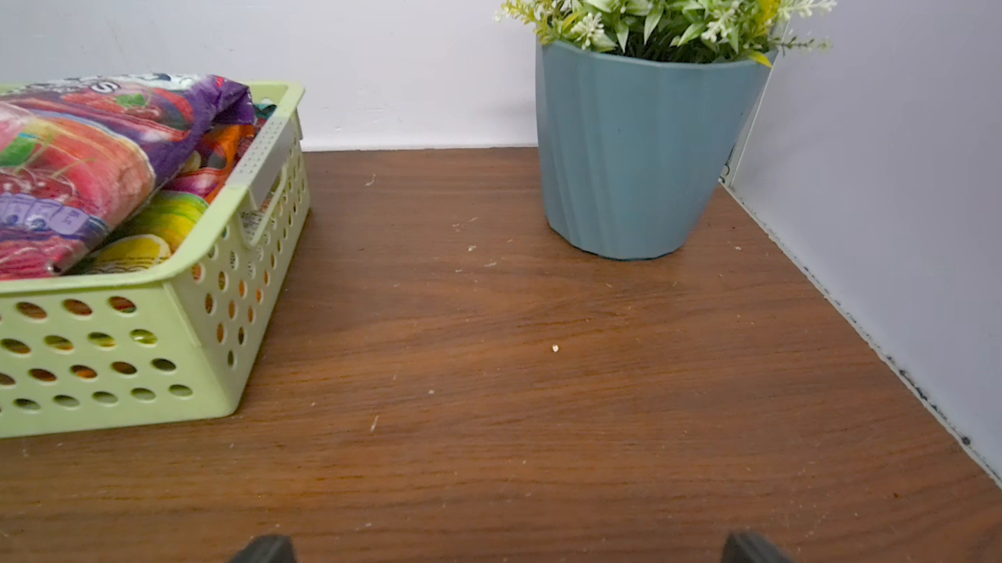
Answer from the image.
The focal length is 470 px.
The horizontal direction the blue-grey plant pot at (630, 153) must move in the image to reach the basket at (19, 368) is left.
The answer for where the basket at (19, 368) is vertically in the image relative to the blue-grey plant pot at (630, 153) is down.
